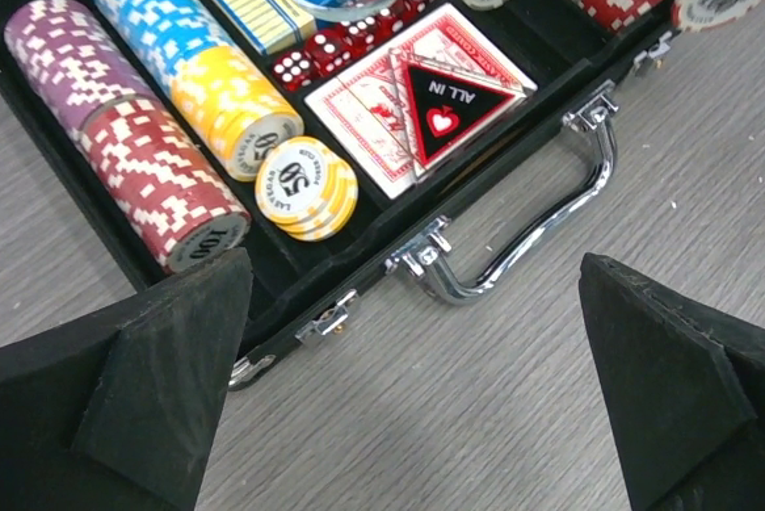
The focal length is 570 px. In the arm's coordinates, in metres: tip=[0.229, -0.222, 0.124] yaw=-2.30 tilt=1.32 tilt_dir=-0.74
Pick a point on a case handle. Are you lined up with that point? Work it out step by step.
Case handle: pixel (421, 255)
Spot straight below the gripper: (409, 346)
Error right in the image ~ 0.005 m
Error up in the image ~ 0.030 m
Image right, in the arm's axes = (cos(yaw), sin(yaw)) = (cos(-2.30), sin(-2.30)) = (-0.666, -0.746)
Image up, in the arm's axes = (-sin(yaw), cos(yaw)) = (0.746, -0.666)
Move = error right * image right + error up * image up = 0.005 * (-0.666, -0.746) + 0.030 * (0.746, -0.666) = (0.019, -0.024) m
Target = tip + move = (0.229, -0.222) + (0.019, -0.024) = (0.248, -0.246) m
Distance to move = sqrt(0.019**2 + (-0.024)**2) = 0.031 m
Lined up (within 0.02 m)? 0.031 >= 0.02, so no
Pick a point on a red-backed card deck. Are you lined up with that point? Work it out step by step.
Red-backed card deck: pixel (360, 107)
Spot straight below the gripper: (409, 346)
Error right in the image ~ -0.023 m
Error up in the image ~ 0.103 m
Image right, in the arm's axes = (cos(yaw), sin(yaw)) = (cos(-2.30), sin(-2.30)) = (-0.666, -0.746)
Image up, in the arm's axes = (-sin(yaw), cos(yaw)) = (0.746, -0.666)
Move = error right * image right + error up * image up = -0.023 * (-0.666, -0.746) + 0.103 * (0.746, -0.666) = (0.092, -0.051) m
Target = tip + move = (0.229, -0.222) + (0.092, -0.051) = (0.321, -0.273) m
Distance to move = sqrt(0.092**2 + (-0.051)**2) = 0.105 m
Lined up (within 0.02 m)? 0.105 >= 0.02, so no
